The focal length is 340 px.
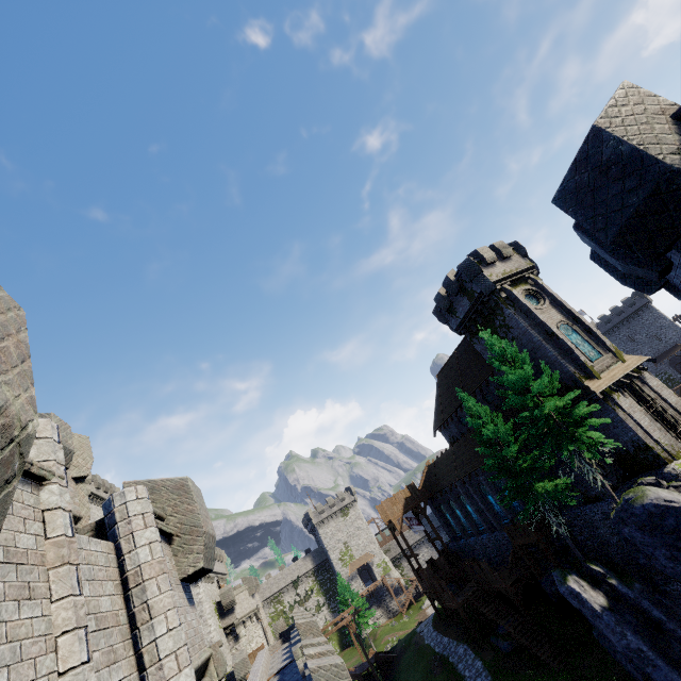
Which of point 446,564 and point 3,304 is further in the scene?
point 446,564

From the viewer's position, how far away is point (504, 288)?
2927cm

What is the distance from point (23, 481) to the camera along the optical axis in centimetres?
292

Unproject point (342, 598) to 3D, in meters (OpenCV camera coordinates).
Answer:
(0.24, 38.62, 50.97)

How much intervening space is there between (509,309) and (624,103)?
2558 centimetres

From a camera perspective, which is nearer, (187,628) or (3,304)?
(3,304)

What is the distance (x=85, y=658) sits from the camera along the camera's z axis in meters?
2.67

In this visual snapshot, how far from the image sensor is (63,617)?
8.73 feet

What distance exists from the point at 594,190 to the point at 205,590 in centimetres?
4693

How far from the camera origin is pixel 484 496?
115 feet

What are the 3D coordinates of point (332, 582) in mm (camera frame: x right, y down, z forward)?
(-1564, 47455, 66750)

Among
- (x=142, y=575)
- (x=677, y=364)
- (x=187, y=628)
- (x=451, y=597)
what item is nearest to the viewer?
(x=142, y=575)

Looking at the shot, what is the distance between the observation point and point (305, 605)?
64125 millimetres

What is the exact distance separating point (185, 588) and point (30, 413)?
245 inches

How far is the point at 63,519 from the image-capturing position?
122 inches

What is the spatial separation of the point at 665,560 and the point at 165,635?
25.6 m

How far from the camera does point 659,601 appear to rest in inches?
787

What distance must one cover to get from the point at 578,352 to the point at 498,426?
27.3 feet

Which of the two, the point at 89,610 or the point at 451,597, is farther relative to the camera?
the point at 451,597

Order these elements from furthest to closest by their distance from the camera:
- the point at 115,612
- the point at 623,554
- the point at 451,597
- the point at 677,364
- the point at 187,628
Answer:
the point at 677,364 > the point at 451,597 > the point at 623,554 > the point at 187,628 > the point at 115,612

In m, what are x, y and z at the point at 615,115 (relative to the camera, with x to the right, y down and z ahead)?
(3.90, -3.19, 4.83)

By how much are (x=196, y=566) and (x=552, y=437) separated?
850 inches

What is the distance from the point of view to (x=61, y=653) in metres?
2.53
